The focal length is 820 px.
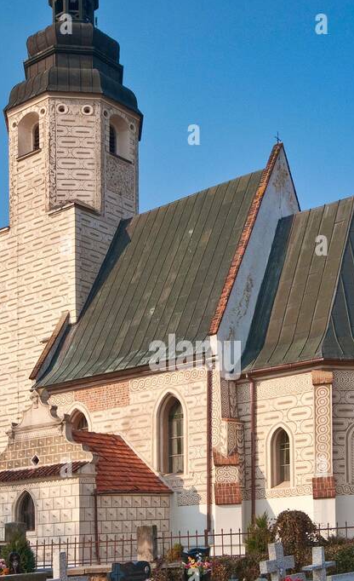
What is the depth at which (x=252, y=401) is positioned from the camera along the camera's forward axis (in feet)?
76.6

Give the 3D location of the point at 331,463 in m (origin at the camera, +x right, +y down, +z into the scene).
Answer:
(4.07, 4.52, 21.17)

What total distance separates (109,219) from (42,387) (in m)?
7.03

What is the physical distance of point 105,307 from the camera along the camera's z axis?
2835 cm

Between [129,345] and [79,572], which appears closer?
[79,572]

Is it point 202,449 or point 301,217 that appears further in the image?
point 301,217

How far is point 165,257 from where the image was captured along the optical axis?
28.1 metres

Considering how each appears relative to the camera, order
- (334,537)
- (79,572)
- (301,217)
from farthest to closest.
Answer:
(301,217), (334,537), (79,572)

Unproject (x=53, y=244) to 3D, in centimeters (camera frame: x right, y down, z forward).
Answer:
(-445, -163, 3010)

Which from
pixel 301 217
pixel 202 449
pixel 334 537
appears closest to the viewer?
pixel 334 537

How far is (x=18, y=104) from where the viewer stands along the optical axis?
3191 centimetres

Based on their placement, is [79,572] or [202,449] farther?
[202,449]

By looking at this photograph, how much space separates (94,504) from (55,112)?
613 inches

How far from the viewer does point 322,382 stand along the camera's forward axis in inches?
860

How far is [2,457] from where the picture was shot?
77.5ft

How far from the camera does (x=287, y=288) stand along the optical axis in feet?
83.2

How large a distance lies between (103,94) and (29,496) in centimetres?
1535

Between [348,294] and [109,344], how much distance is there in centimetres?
783

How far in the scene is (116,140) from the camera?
31915 mm

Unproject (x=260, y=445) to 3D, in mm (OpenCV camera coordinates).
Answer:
(2374, 4382, 22877)

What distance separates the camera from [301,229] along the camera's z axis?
26.9 meters

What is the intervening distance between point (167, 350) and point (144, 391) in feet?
4.83

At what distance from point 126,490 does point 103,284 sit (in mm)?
9394
